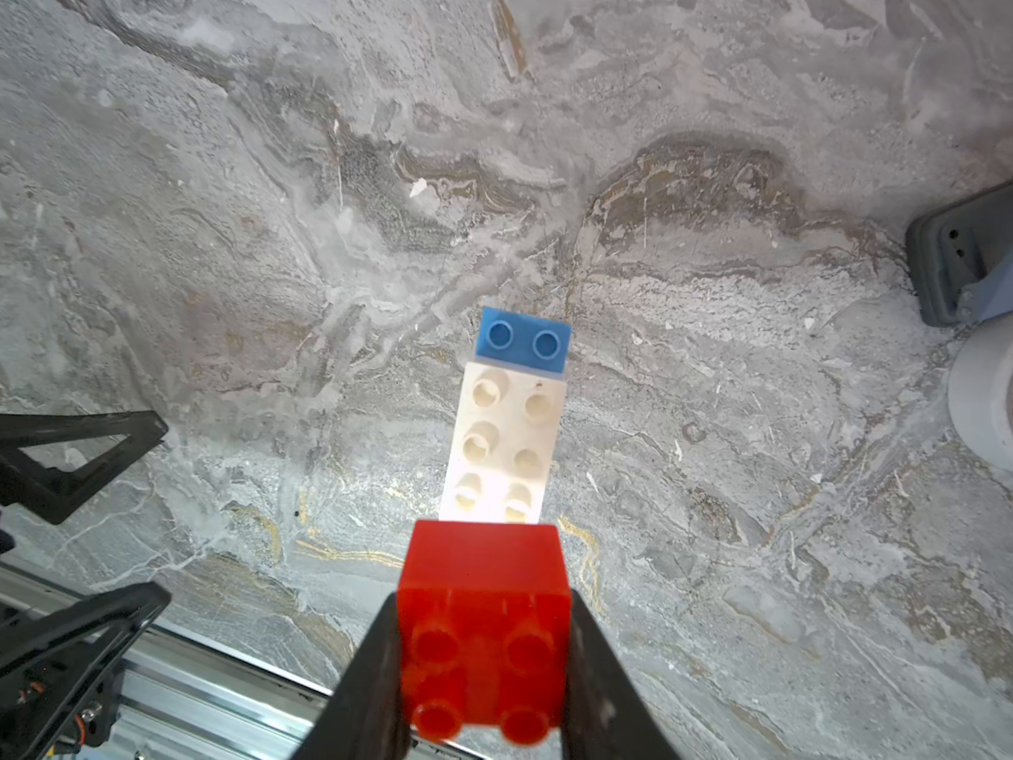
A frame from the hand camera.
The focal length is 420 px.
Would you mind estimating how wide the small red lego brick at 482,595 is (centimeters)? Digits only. 3.1
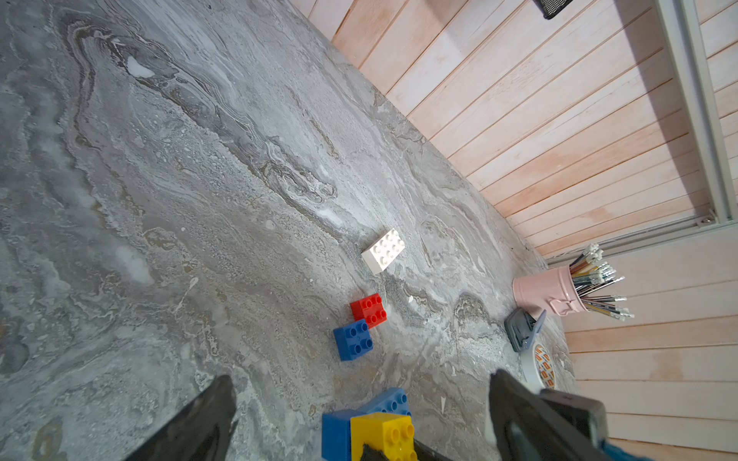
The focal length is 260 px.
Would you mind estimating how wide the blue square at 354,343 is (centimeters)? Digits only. 3.5
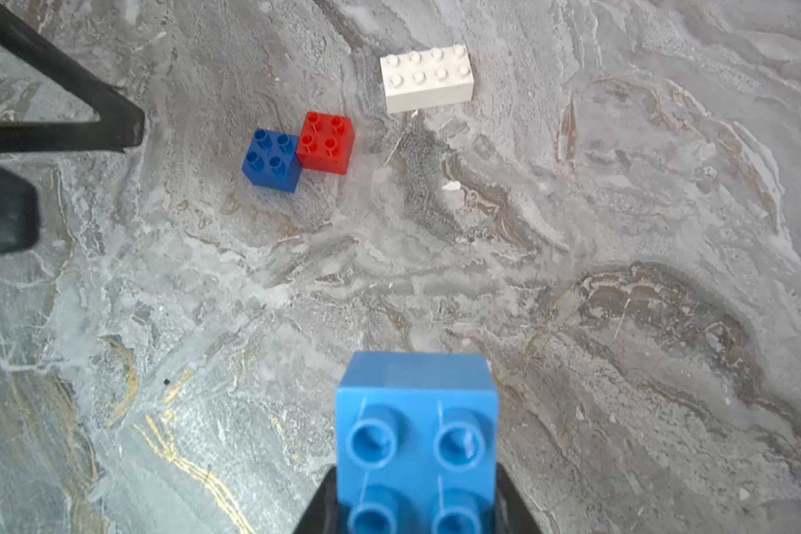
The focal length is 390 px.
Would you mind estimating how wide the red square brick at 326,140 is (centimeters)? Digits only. 3.5
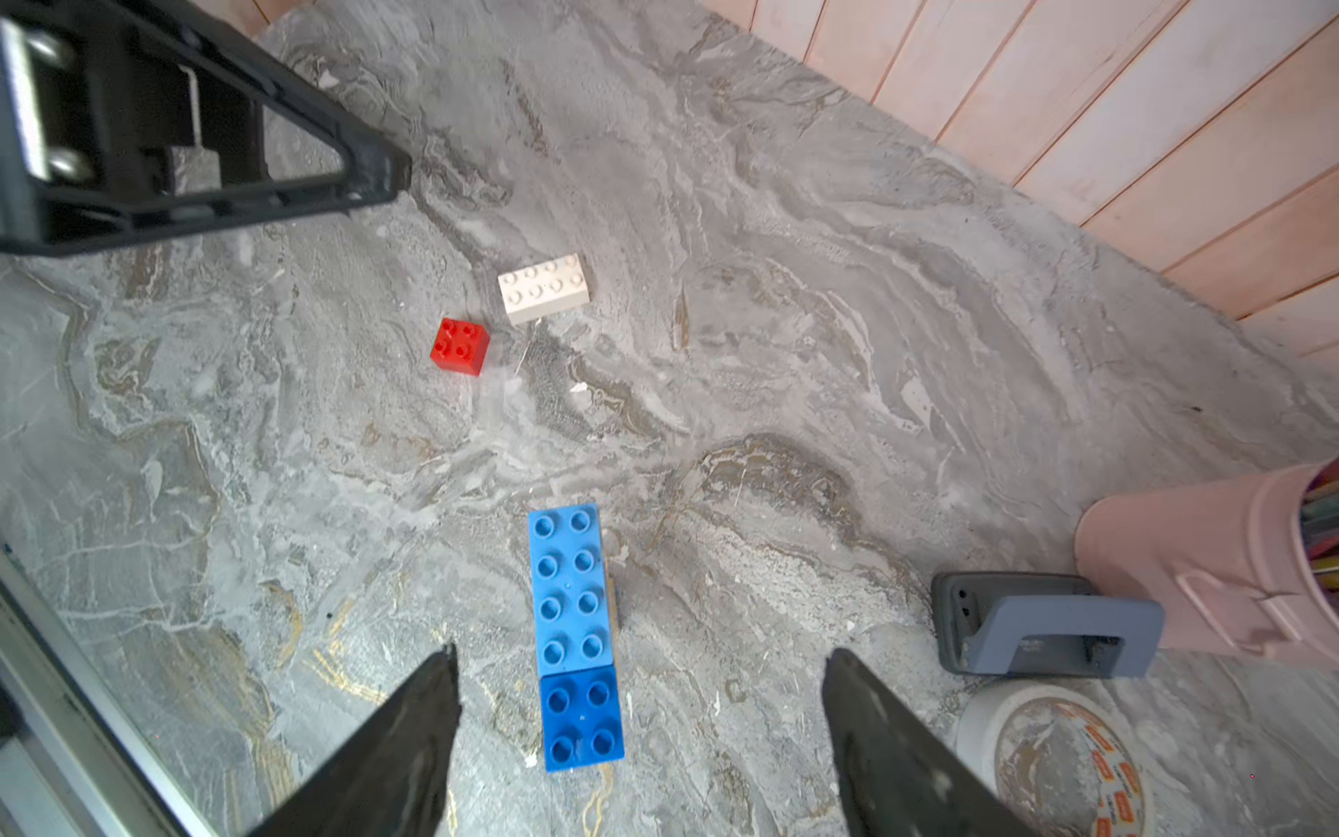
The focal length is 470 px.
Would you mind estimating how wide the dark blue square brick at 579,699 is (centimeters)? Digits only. 3.2
